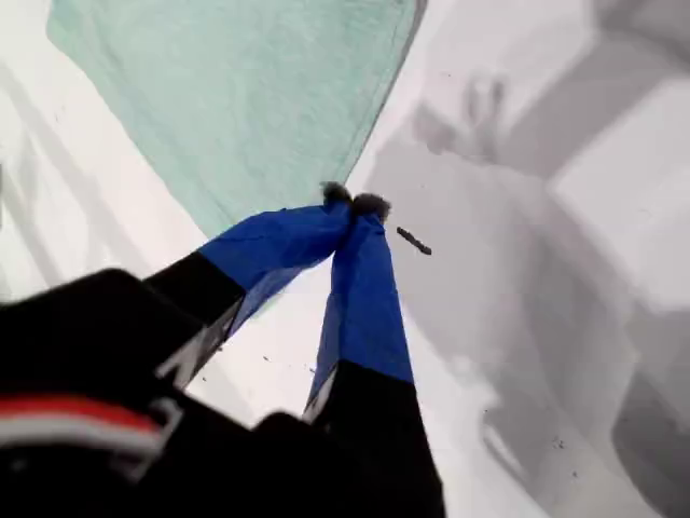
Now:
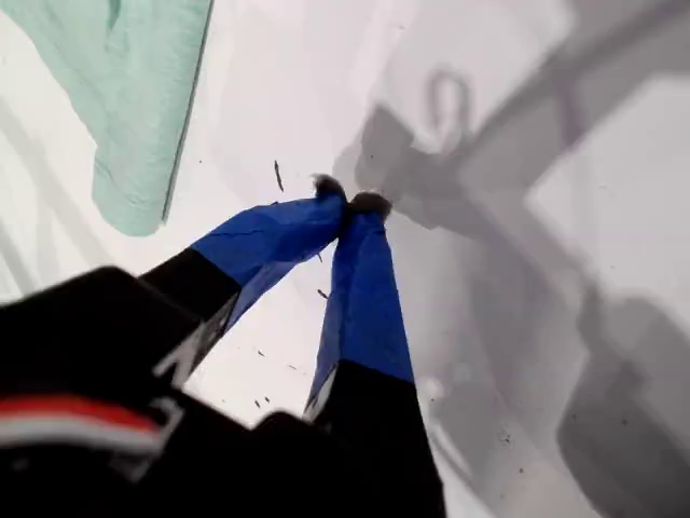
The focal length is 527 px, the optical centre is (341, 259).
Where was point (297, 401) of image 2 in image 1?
hidden
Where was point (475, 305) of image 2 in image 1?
[525, 314]
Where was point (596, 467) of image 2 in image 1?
[651, 466]
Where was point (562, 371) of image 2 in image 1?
[613, 374]
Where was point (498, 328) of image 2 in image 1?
[548, 335]
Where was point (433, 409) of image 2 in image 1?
[486, 417]
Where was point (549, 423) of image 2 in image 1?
[602, 425]
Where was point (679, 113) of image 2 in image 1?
out of view
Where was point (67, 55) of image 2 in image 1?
[122, 97]
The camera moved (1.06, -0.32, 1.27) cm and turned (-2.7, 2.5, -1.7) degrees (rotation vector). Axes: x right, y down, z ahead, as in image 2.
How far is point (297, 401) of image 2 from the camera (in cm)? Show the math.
Match in image 1: hidden, so can't triangulate
Estimated depth ~ 25.6 cm
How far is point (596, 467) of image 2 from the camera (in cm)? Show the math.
Match in image 1: (651, 466)
Lens distortion: small
With the camera's turn undone = (651, 466) rotated by (2.7, -2.5, 1.7) degrees = (610, 442)
Shift in y = 442 - 467 = -25 px
Pixels from centre = 442 - 259 = 183 px
Depth = (focal length * move down - pixels from centre * move ahead) / shift = (527 * (-0.32) - 183 * 1.27) / (-25) = (-168.64 - 232.41) / (-25) = -401.05 / (-25) = 16.0 cm
